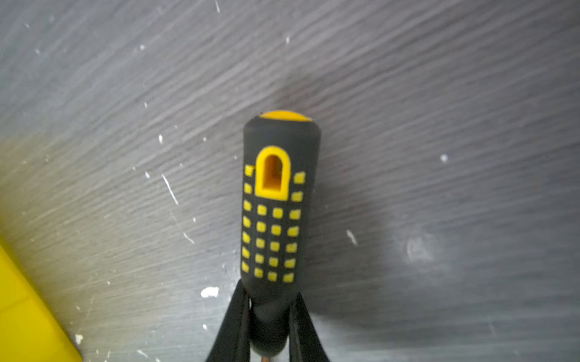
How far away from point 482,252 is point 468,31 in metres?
0.068

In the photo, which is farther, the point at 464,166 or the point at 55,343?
the point at 55,343

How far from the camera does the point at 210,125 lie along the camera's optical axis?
0.091 metres

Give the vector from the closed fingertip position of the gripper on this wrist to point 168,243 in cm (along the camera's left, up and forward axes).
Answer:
(6.1, 1.7, 1.7)

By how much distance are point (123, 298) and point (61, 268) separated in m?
0.057

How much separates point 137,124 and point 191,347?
0.403 ft

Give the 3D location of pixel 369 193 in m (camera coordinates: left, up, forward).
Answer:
(-0.033, -0.005, 0.078)

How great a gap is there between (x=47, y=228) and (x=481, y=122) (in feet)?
0.798

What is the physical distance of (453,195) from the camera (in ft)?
0.231

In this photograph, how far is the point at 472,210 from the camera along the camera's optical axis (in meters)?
0.070

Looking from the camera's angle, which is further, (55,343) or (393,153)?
(55,343)

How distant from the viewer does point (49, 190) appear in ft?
0.432

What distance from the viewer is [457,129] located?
0.067 metres

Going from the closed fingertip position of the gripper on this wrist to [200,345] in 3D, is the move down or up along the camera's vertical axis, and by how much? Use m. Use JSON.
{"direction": "down", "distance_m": 0.040}

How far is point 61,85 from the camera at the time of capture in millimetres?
112

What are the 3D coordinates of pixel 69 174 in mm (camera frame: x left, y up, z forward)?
(130, 3, 123)

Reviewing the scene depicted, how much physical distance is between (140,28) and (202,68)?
36mm

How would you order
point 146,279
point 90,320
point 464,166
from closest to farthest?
point 464,166, point 146,279, point 90,320

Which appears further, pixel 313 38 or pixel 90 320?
pixel 90 320

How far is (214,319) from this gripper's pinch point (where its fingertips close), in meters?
0.046

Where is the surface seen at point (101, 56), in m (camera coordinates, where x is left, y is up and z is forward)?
(0.090, 0.057, 0.101)

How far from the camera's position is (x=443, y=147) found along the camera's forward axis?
0.069m

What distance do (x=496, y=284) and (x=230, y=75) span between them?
0.124 m

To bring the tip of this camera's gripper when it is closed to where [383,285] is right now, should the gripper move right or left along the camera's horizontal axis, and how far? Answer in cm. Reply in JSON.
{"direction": "right", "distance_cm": 4.2}

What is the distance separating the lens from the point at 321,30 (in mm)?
72

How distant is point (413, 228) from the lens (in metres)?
0.076

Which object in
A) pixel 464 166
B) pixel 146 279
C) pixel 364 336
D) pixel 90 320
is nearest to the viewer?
pixel 464 166
